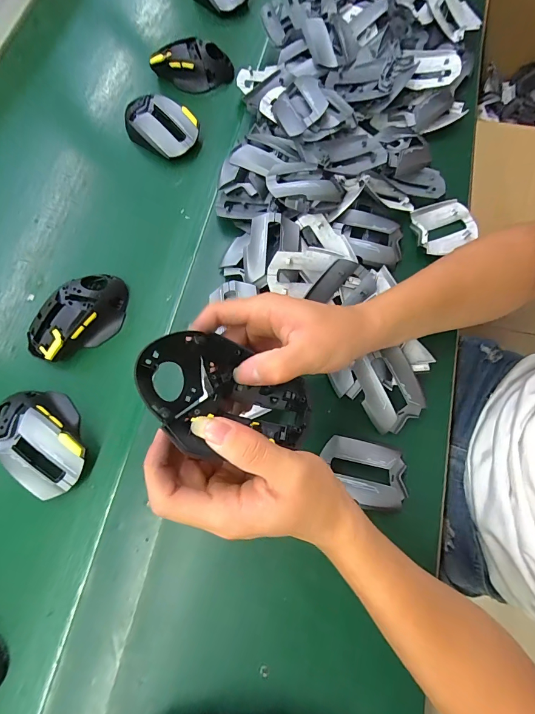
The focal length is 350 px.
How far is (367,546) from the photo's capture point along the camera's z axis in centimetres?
22.4

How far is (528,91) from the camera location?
725 mm

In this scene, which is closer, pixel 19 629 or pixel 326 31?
pixel 19 629

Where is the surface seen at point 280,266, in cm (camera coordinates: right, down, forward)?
(1.3, -9.3, 35.9)

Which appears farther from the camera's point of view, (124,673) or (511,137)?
(511,137)

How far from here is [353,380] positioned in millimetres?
341

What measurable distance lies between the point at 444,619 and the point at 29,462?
0.36m

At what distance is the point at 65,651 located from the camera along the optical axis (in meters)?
0.29

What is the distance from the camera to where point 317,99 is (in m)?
0.39

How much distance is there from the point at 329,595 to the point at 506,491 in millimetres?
211

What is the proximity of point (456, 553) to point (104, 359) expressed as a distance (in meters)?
0.46

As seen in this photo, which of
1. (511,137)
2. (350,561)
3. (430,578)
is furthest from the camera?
(511,137)

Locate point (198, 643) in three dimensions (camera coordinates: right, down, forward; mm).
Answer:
(-58, 240, 291)

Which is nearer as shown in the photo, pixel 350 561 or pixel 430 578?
pixel 350 561

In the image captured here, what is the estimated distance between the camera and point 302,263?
1.194ft

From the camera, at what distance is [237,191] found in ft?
1.33

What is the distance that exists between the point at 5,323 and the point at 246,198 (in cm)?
31.5

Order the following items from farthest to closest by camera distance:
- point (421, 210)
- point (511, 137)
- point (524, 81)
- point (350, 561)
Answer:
point (524, 81) > point (511, 137) > point (421, 210) > point (350, 561)

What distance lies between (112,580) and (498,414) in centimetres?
43.2

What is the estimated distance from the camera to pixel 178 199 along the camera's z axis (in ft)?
1.42

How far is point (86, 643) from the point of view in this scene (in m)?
0.29

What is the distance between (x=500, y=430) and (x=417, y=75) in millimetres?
439

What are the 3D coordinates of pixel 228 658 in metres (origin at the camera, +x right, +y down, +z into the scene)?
(-0.033, 0.251, 0.289)
